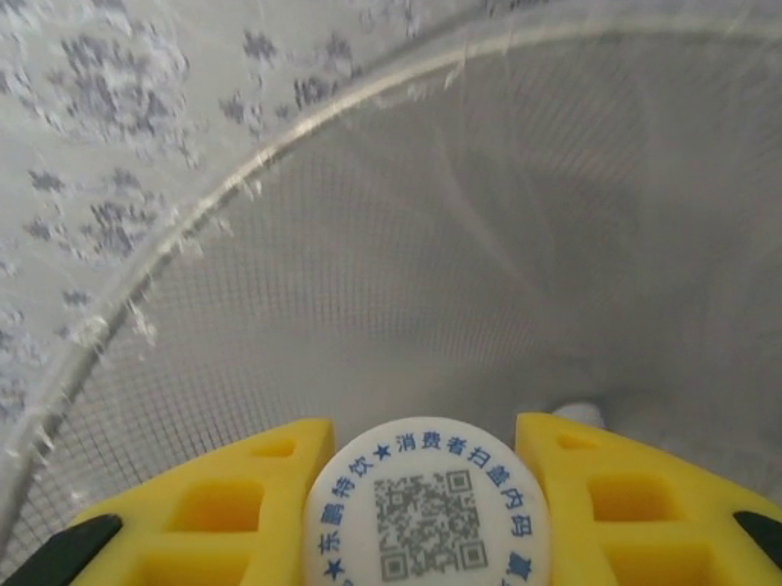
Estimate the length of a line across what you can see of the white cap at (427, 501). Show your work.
Physical span ≈ 2.7 cm
Edge pixels: (308, 501), (545, 501)
Span in the image = 545 − 308 = 237 px
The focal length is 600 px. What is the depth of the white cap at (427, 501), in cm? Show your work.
Distance = focal length × physical span ÷ span in the image = 600 × 2.7 ÷ 237 = 6.8 cm
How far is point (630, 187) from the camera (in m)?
0.184
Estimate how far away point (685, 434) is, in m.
0.320
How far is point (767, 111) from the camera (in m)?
0.129
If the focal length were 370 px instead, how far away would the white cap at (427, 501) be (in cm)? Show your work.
Distance = focal length × physical span ÷ span in the image = 370 × 2.7 ÷ 237 = 4.2 cm
